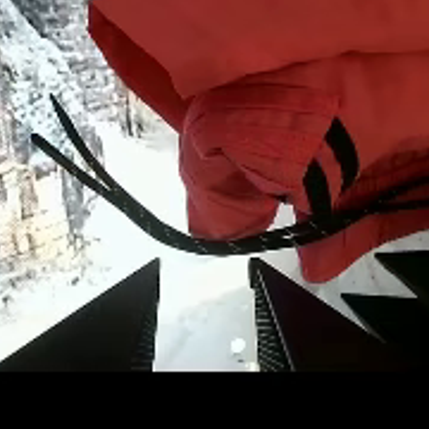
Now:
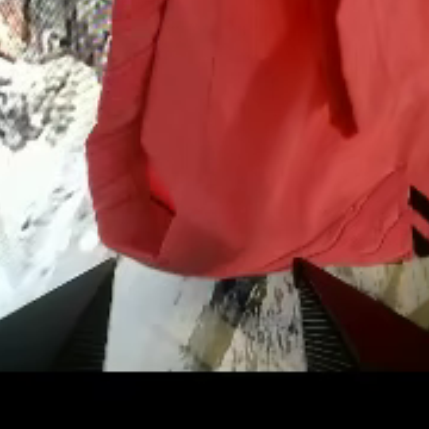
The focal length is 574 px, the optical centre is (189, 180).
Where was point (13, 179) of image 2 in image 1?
[161, 166]
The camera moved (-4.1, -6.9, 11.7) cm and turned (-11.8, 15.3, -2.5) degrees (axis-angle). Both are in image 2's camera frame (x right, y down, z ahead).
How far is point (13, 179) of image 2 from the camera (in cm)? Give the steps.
Match in image 1: (161, 166)
Lens distortion: small
Corrected for the turn = (161, 166) rotated by (11.8, -15.3, 2.5) degrees = (1, 36)
Parallax in y = 36 - 179 = -143 px
Pixels from centre = 36 - 180 = -144 px
Depth = (focal length * move down - pixels from centre * move ahead) / parallax = (574 * (-6.9) - (-144) * 11.7) / (-143) = (-3960.6 - (-1684.8)) / (-143) = -2275.8 / (-143) = 15.9 cm
